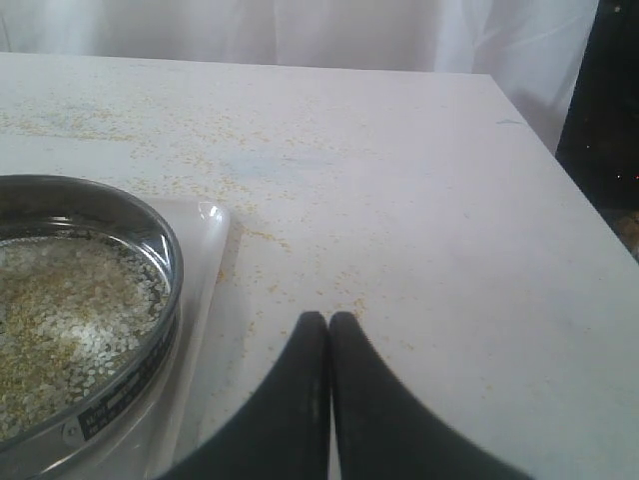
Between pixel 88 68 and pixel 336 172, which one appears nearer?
pixel 336 172

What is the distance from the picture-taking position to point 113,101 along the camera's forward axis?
58.1cm

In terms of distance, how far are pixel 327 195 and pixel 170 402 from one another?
0.753 feet

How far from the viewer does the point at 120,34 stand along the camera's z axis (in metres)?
0.720

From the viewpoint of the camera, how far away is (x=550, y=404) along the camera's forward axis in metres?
0.282

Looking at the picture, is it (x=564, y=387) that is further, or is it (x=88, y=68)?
(x=88, y=68)

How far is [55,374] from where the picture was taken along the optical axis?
0.269 metres

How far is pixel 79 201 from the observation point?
35.2 centimetres

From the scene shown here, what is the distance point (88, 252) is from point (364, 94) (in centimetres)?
39.7

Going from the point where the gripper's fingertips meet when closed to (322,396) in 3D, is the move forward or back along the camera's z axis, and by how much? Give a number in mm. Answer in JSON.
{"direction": "back", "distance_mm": 30}

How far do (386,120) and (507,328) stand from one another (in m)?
0.309

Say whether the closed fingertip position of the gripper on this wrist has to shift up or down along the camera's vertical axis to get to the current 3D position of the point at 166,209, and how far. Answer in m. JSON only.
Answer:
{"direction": "up", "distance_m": 0.042}

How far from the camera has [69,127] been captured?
0.525 metres

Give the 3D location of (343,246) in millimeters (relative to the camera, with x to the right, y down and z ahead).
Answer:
(20, 21, 386)

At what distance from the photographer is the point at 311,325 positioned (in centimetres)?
11.0

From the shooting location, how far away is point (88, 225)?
1.188ft

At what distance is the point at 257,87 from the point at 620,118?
155.9 centimetres

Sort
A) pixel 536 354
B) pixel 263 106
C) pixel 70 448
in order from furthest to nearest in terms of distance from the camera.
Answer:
pixel 263 106 → pixel 536 354 → pixel 70 448

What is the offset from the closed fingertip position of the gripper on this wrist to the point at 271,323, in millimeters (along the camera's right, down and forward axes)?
(-33, 34, 201)

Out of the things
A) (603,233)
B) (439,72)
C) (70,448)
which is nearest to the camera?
(70,448)

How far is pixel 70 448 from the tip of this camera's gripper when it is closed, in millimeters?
169

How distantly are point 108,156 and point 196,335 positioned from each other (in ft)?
0.840

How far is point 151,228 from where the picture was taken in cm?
33.1

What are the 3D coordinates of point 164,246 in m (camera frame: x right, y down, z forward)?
(-0.098, 0.017, 0.314)

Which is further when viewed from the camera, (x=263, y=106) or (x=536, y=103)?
(x=536, y=103)

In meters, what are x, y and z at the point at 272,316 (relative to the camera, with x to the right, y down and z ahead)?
(-0.031, 0.064, 0.326)

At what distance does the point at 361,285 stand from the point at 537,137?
318 millimetres
